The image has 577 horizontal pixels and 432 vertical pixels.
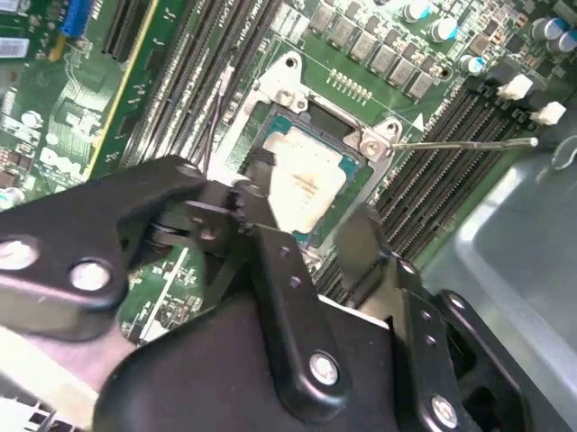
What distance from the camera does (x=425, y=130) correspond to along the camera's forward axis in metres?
0.171

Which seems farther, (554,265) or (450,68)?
(450,68)

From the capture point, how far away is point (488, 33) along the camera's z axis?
0.154 meters

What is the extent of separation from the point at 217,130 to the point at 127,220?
0.099 metres

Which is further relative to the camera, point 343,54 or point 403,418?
point 343,54

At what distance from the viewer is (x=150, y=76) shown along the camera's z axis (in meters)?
0.150

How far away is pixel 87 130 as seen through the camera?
0.559 feet

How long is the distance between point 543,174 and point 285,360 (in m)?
0.164

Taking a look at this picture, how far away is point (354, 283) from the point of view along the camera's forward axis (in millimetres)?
133

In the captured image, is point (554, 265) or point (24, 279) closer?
point (24, 279)

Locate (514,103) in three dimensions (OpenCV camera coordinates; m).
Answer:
(0.099, -0.048, 0.154)

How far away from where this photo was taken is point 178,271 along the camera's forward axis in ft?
0.668

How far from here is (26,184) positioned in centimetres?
18.1

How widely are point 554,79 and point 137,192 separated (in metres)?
0.185

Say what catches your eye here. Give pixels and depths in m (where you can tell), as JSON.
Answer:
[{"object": "thin retention lever", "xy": [470, 145]}, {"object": "cpu", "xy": [301, 180], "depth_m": 0.173}]

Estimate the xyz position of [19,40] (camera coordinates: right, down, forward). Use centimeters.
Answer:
(-9.5, -6.1, 12.5)

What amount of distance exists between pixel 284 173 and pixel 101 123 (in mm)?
91

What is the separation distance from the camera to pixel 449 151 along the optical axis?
172 millimetres
